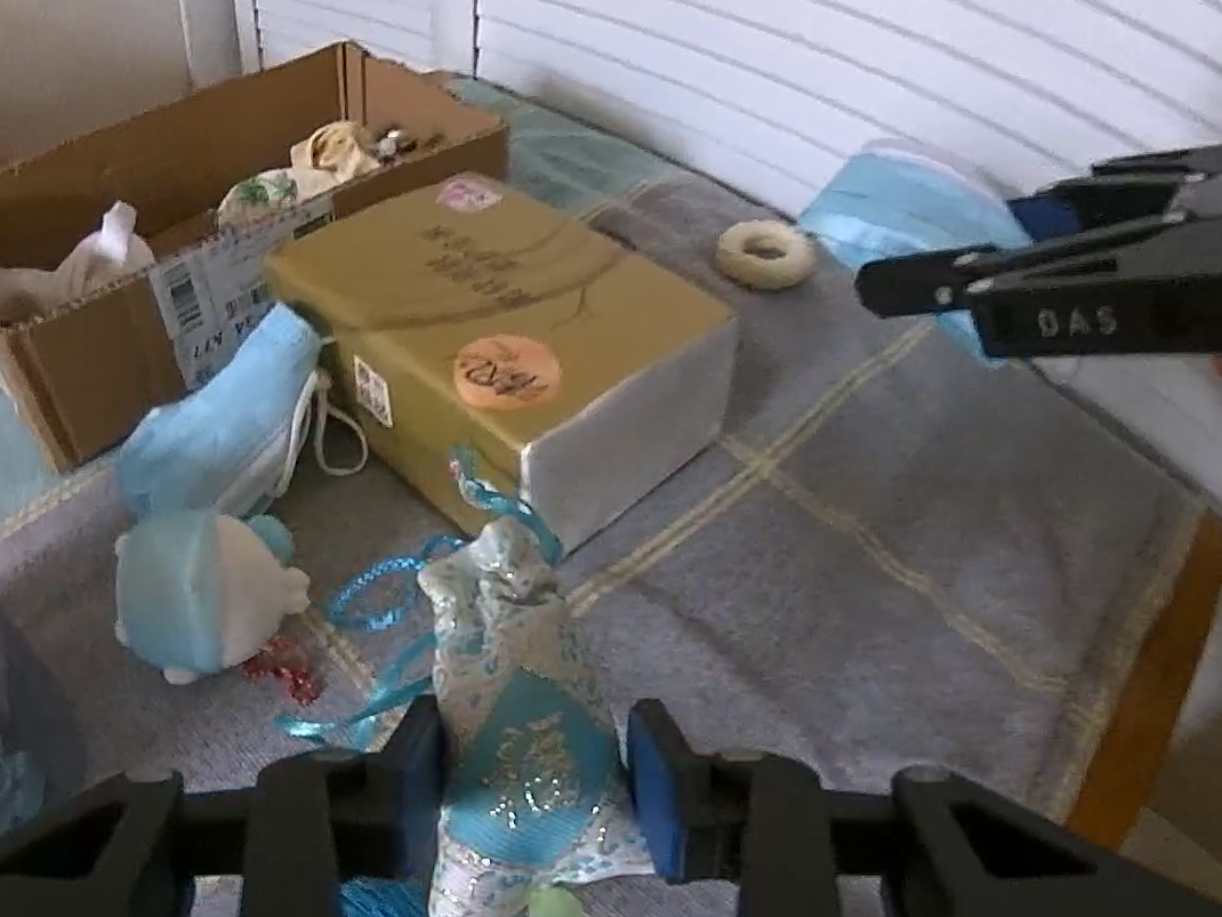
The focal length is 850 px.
If every pixel's y were replaced by height minus y, which side would the blue face mask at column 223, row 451 land on, right or left?
left
Turning the image 90 degrees clockwise, in which half would the blue face mask land, top or bottom?
top
